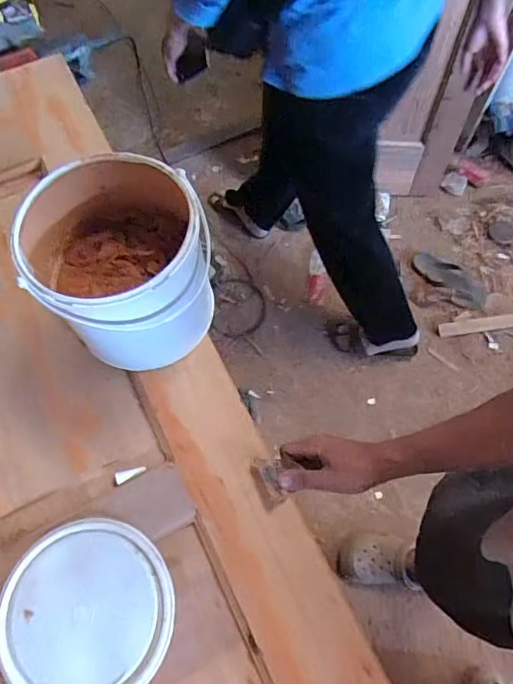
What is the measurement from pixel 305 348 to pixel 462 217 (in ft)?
2.61

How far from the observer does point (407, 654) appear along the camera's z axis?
124.0cm

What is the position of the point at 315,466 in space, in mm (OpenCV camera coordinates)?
(68, 143, 588)

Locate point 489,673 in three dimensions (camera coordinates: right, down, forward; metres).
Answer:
(0.524, 0.745, 1.156)

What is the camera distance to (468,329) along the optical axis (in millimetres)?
1587

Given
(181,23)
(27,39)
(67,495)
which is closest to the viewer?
(67,495)

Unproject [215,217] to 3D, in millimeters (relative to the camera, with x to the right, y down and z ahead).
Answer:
(-143, -433, 1750)

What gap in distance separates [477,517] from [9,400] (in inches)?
23.92

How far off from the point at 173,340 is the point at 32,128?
0.46m

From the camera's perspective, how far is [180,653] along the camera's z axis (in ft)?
1.73

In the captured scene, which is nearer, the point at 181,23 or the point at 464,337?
the point at 181,23

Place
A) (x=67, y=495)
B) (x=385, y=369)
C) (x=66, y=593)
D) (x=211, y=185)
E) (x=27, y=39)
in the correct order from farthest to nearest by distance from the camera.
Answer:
1. (x=211, y=185)
2. (x=385, y=369)
3. (x=27, y=39)
4. (x=67, y=495)
5. (x=66, y=593)

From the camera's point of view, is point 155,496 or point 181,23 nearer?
point 155,496

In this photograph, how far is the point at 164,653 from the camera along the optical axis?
20.26 inches

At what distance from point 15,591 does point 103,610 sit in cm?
9.9

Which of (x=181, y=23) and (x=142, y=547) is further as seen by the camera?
(x=181, y=23)

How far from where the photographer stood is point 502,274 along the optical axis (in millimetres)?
1684

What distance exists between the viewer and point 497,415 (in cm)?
49.3

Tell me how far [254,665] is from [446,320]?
1299 mm

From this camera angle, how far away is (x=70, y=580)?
533mm

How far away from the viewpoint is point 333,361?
5.099 feet

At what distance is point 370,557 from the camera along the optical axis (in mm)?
1269

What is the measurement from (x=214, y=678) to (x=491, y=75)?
126.1 cm
